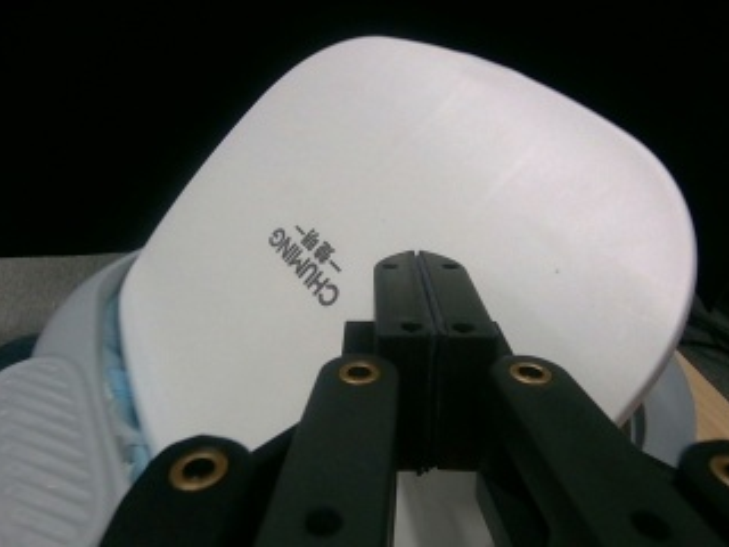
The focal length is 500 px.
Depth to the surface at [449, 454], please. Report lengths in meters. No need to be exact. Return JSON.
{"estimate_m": 0.08}
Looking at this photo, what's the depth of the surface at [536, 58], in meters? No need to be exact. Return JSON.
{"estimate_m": 1.20}
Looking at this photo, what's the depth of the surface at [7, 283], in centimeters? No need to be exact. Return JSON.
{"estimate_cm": 145}
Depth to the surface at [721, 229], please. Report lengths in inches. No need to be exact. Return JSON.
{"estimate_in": 50}
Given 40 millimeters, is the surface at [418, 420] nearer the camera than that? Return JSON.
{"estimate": false}
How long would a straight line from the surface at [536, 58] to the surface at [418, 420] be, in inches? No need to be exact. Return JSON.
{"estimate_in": 52}
